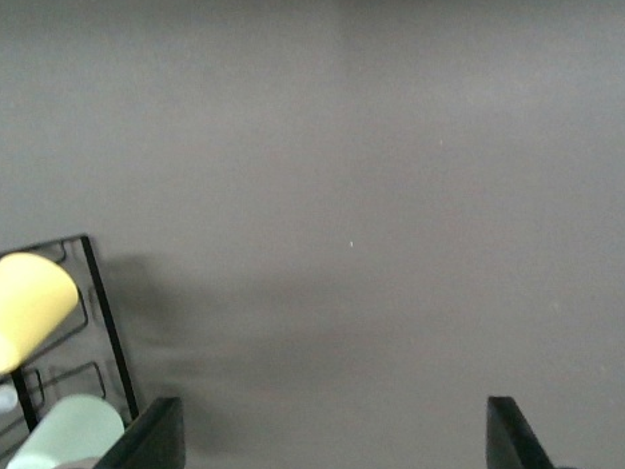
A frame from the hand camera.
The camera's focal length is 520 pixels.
In terms of distance from the camera, does the spot at (x=51, y=253) exceed the spot at (x=566, y=142)? Yes or no?

yes

Give the depth of the spot at (x=218, y=181) relative to the camera.

54.3 centimeters

How far does the camera sit from the spot at (x=23, y=66)?

55.7 centimeters

Along the viewing direction, how far away is the spot at (x=191, y=87)?

52.9 centimeters

How far away from the viewer does the spot at (x=331, y=194) sit?

52.4 centimeters

